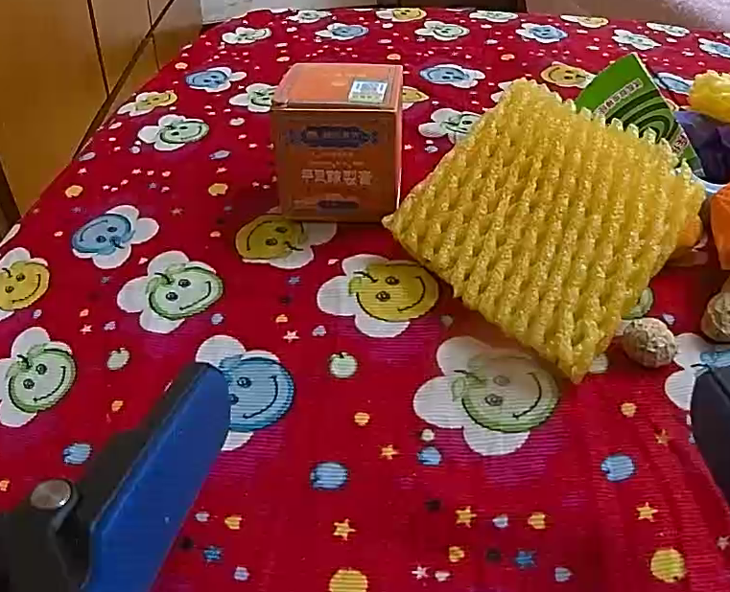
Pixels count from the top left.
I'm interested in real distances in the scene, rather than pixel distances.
1. What's the distance between the spot at pixel (464, 343) and the spot at pixel (396, 524)?
6.1 centimetres
2. What's the distance between the spot at pixel (262, 20) and the spot at pixel (324, 168)?
29.9 centimetres
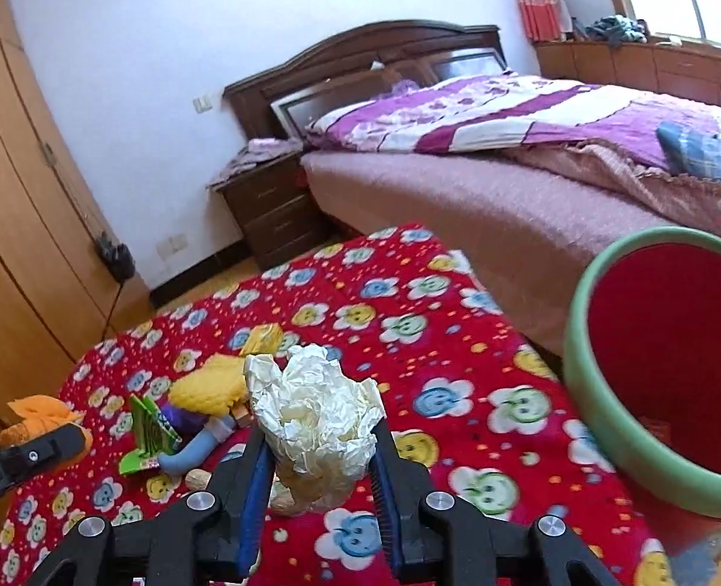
3. What's the distance between the spot at pixel (205, 53) and the spot at pixel (324, 40)?
68.9 centimetres
4. What's the distance between the spot at pixel (287, 407) and the spot at pixel (496, 543)?
6.7 centimetres
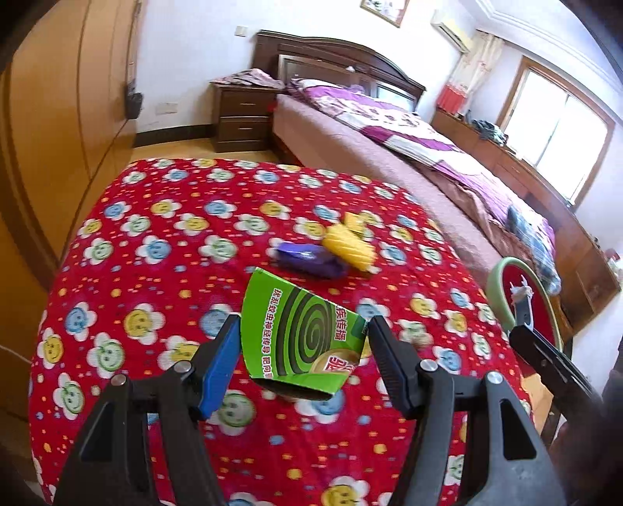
5. What's the distance between the spot at pixel (328, 368) and the spot at pixel (247, 125)?
176.8 centimetres
6. What's the distance between the spot at pixel (397, 152) and the spot at pixel (266, 354)?
120.9 centimetres
